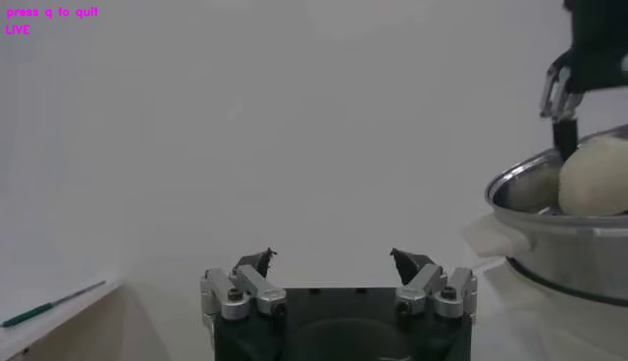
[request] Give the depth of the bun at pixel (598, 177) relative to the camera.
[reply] It's about 30.4 centimetres away.
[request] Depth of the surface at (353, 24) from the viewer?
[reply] Depth: 59.6 centimetres.
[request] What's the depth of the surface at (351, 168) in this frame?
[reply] It's about 63.6 centimetres away.
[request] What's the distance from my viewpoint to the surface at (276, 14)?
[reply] That's 59.6 centimetres.
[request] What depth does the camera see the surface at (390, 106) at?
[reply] About 61.6 centimetres from the camera.
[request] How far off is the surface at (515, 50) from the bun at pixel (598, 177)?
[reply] Close to 39.5 centimetres.
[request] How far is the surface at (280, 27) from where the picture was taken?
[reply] 59.9 centimetres or so.
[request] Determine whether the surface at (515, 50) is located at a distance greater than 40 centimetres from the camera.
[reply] yep
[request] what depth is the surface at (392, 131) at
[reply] Around 62.3 centimetres.
